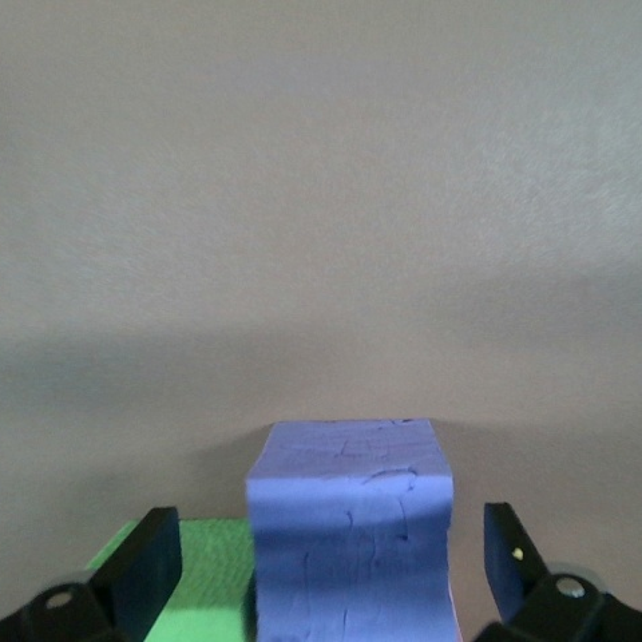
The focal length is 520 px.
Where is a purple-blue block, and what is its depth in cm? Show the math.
Pixel: (348, 498)
Opposite edges: (255, 536), (447, 528)
Size in the image = √((447 - 255)² + (536 - 528)²) = 192 px
Physical size ≈ 5.6 cm
Distance from the camera = focal length × physical size / size in the image = 520 × 5.6 / 192 = 15.2 cm
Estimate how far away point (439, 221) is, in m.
0.20
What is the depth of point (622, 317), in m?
0.21
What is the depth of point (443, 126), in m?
0.20
